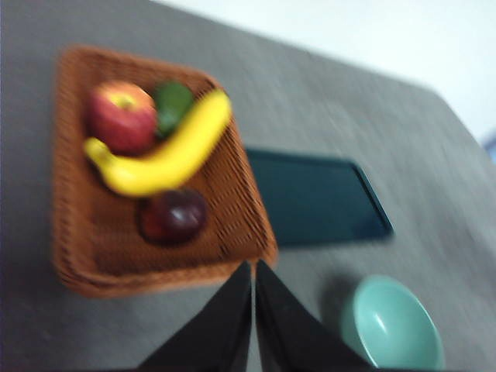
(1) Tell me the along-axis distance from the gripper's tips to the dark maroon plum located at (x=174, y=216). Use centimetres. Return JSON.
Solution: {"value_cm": 17.9}
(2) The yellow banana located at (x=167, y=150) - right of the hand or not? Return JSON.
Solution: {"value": false}
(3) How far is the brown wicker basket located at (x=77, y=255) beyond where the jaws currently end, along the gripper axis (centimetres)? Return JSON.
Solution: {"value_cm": 12.6}
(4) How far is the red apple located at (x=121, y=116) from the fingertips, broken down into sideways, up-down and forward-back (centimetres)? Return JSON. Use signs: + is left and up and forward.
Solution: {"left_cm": 12.9, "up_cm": 1.5, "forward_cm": 23.9}
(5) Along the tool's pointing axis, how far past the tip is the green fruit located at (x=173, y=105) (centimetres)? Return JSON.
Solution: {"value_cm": 30.4}
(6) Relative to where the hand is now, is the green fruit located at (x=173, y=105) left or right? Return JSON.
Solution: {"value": "left"}
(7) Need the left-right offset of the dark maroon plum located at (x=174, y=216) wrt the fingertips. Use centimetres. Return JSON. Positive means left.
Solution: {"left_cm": 7.1}
